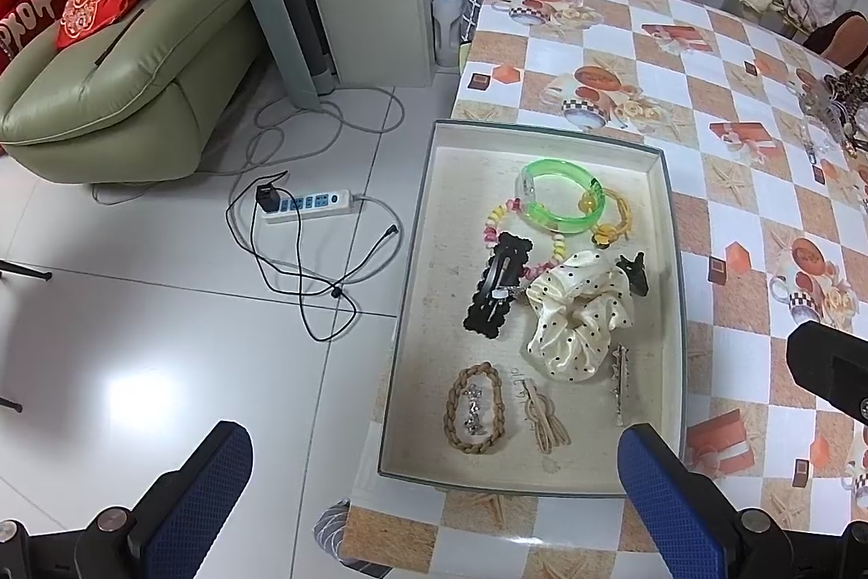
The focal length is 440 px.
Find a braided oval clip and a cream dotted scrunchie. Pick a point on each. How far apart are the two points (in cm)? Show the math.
Braided oval clip: pixel (477, 409), depth ≈ 31.0 cm
Cream dotted scrunchie: pixel (581, 322), depth ≈ 30.7 cm
Offset in the image plane ≈ 9.8 cm
Depth offset = 31.0 - 30.7 = 0.3 cm
Distance = √(offset in the image plane² + depth offset²) = √(9.8² + 0.3²) = 9.8 cm
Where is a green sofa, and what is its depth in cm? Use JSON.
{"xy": [128, 59], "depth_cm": 61.0}
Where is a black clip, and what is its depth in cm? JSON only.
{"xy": [498, 286], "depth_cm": 33.3}
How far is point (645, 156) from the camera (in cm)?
35.9
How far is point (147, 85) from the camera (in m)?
0.636
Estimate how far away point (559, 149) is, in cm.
37.7
